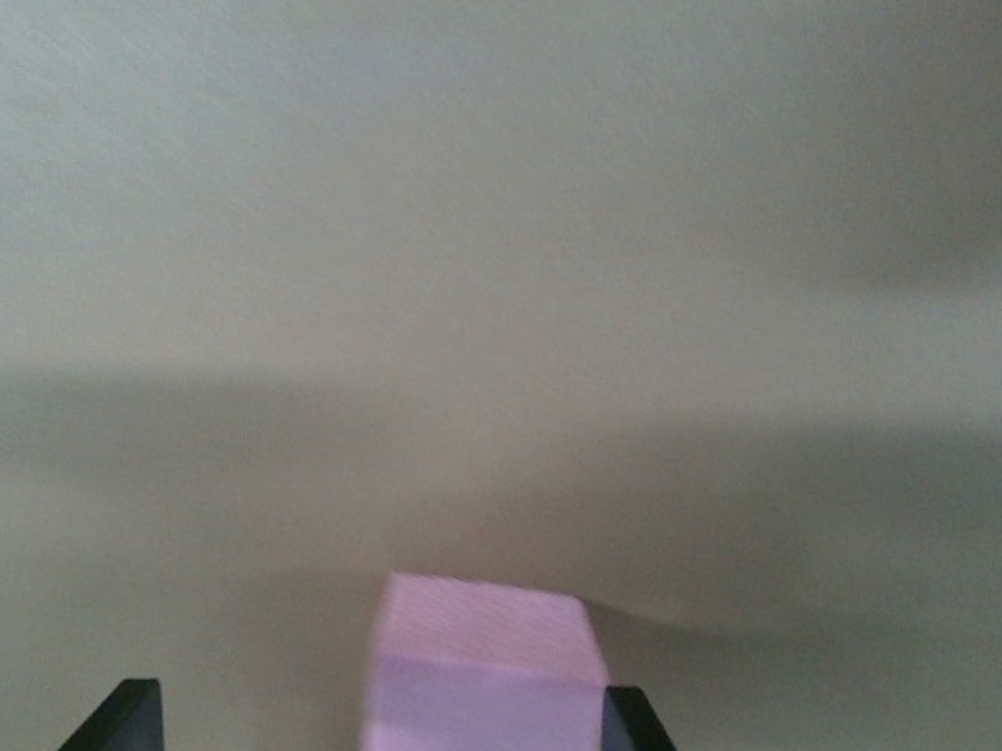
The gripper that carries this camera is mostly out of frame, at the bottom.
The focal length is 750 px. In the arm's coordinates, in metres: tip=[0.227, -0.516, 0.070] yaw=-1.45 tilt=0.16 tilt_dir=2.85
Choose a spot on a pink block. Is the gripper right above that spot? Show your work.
Pink block: at (487, 684)
Where the gripper would land: (395, 666)
Error right in the picture ≈ 0.023 m
Error up in the picture ≈ -0.005 m
Picture right, in the arm's axes = (cos(yaw), sin(yaw)) = (cos(-1.45), sin(-1.45)) = (0.121, -0.993)
Picture up, in the arm's axes = (-sin(yaw), cos(yaw)) = (0.993, 0.121)
Move = error right × picture right + error up × picture up = 0.023 × (0.121, -0.993) + (-0.005) × (0.993, 0.121) = (-0.002, -0.023) m
New position = tip + move = (0.227, -0.516) + (-0.002, -0.023) = (0.225, -0.539) m
Length of the move = √((-0.002)² + (-0.023)²) = 0.023 m
Lined up (within 0.02 m)? 0.023 ≥ 0.02, so no
